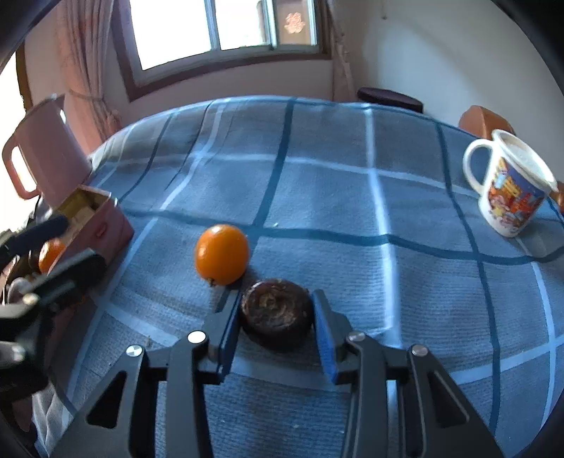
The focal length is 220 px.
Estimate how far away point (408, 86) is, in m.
1.428
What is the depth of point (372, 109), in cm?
22.1
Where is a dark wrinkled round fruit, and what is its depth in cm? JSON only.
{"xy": [277, 309], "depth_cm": 10.1}
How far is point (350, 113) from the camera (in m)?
0.228
